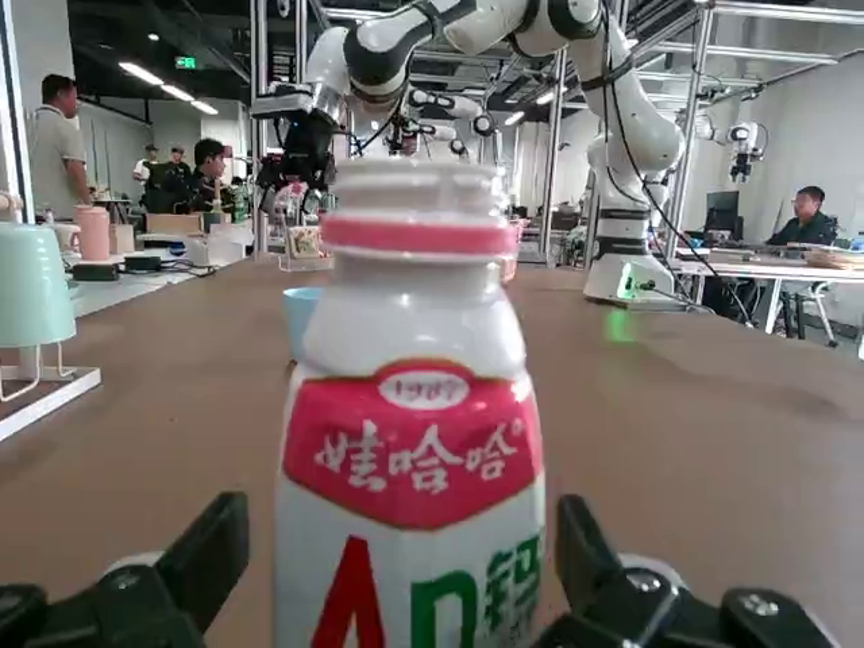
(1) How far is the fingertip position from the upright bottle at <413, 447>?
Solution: 7.3 centimetres
